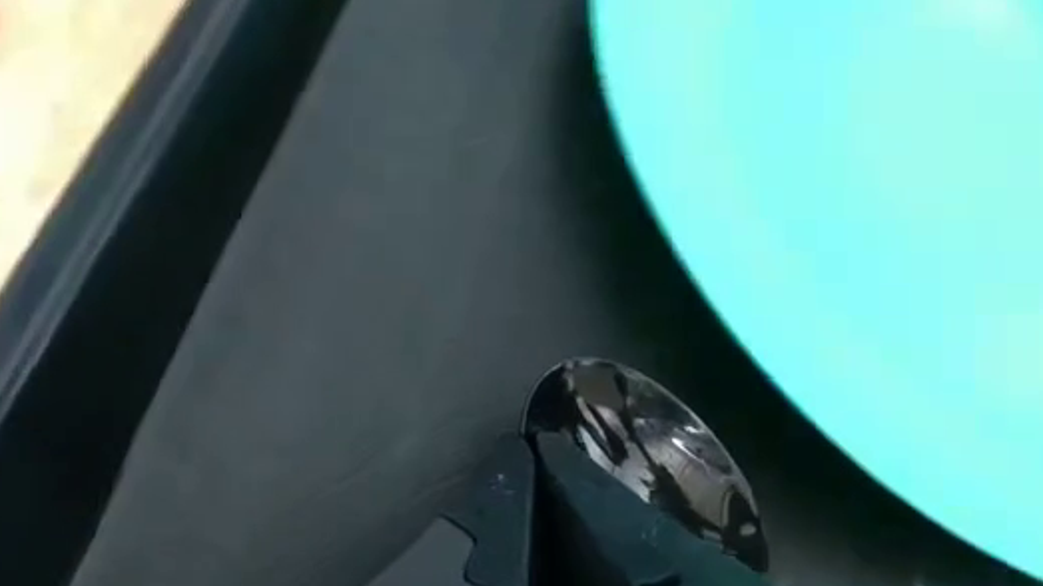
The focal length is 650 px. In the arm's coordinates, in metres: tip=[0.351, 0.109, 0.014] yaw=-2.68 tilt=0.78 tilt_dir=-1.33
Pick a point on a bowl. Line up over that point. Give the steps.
Bowl: pixel (645, 453)
Where the gripper would land: (507, 491)
Error right in the image ≈ 0.025 m
Error up in the image ≈ 0.006 m
Image right, in the arm's axes = (cos(yaw), sin(yaw)) = (cos(-2.68), sin(-2.68)) = (-0.895, -0.445)
Image up, in the arm's axes = (-sin(yaw), cos(yaw)) = (0.445, -0.895)
Move = error right × image right + error up × image up = 0.025 × (-0.895, -0.445) + 0.006 × (0.445, -0.895) = (-0.020, -0.016) m
Target = tip + move = (0.351, 0.109) + (-0.020, -0.016) = (0.331, 0.093) m
Distance to move = √((-0.020)² + (-0.016)²) = 0.026 m
Lined up before moving (within 0.02 m)? 0.026 ≥ 0.02, so no
